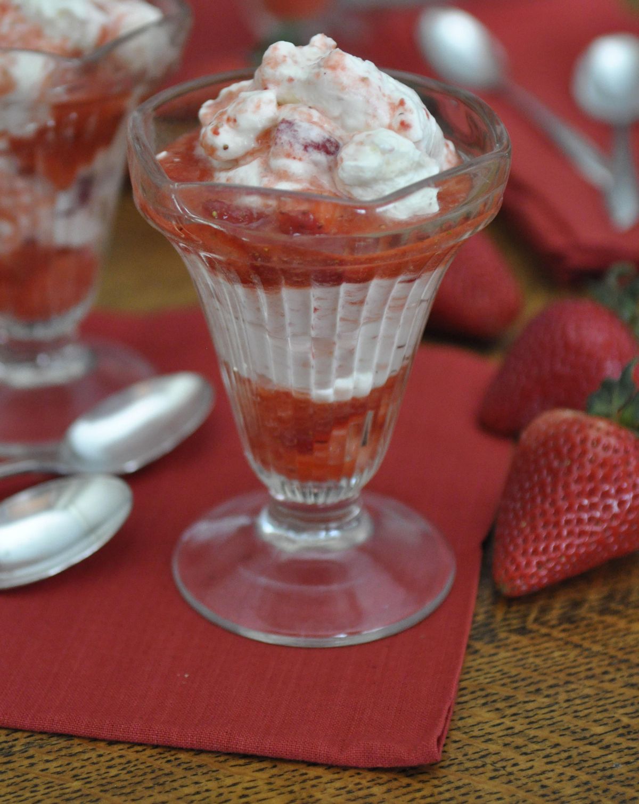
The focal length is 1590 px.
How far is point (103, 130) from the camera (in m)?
0.483
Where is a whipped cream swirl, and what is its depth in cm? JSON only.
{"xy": [325, 130], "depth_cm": 37.4}
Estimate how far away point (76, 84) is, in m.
0.460
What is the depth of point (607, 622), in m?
0.419
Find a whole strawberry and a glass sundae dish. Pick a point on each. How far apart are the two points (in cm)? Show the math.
Whole strawberry: at (476, 293), depth ≈ 55.9 cm
Glass sundae dish: at (317, 319), depth ≈ 38.4 cm
Difference across the image ≈ 5.9 cm
Depth difference = 55.9 − 38.4 = 17.5 cm
Distance = √(difference across the image² + depth difference²) = √(5.9² + 17.5²) = 18.5 cm
